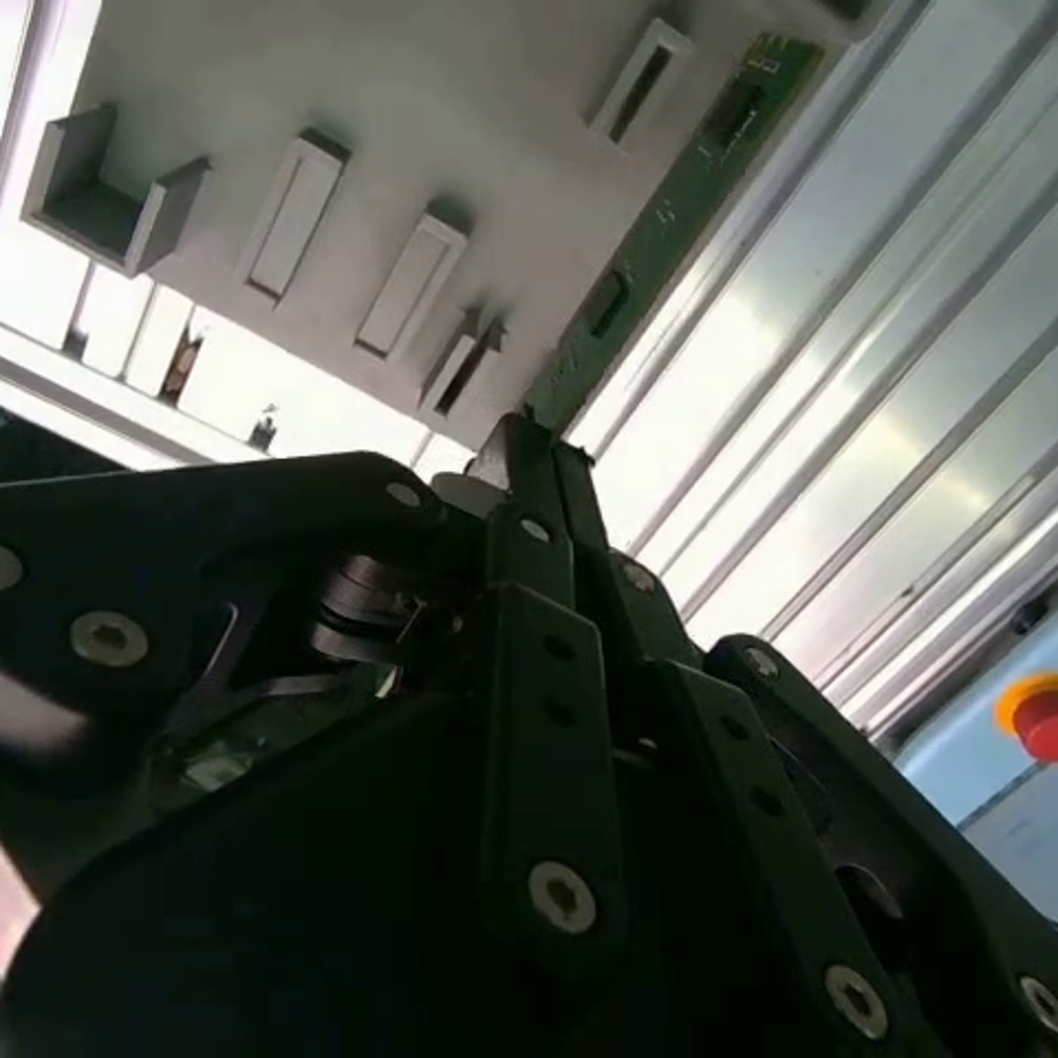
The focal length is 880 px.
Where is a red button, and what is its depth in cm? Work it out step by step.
Position in the image: (1056, 726)
Opposite edges: (1056, 691), (1056, 761)
Size in pixels = 761 - 691 = 70 px
Actual size ~ 2.9 cm
Depth = focal length * actual size / size in pixels = 880 * 2.9 / 70 = 36.5 cm
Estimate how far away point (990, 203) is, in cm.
29.8
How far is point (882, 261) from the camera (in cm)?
30.9
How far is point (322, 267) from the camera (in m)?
0.31
